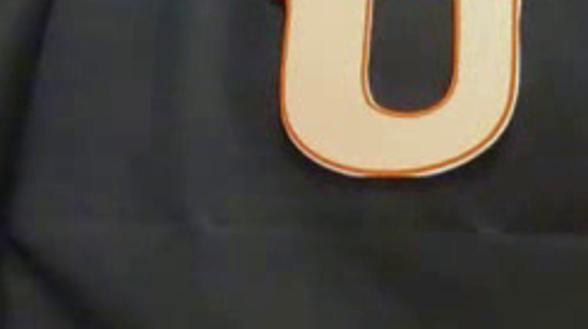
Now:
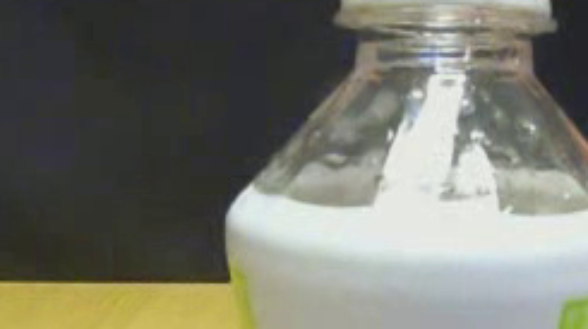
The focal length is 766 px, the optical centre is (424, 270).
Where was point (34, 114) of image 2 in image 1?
out of view
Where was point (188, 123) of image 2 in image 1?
out of view
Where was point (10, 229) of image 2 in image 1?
out of view
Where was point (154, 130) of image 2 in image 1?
out of view
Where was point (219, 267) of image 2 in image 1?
out of view
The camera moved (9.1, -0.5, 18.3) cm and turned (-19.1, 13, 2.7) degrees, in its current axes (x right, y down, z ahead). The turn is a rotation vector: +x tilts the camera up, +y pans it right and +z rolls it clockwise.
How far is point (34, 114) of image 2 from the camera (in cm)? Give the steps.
Same point in image 1: out of view, so can't triangulate
Depth ≈ 58.8 cm
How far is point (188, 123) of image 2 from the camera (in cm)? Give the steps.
Same point in image 1: out of view, so can't triangulate
Depth ≈ 60.5 cm
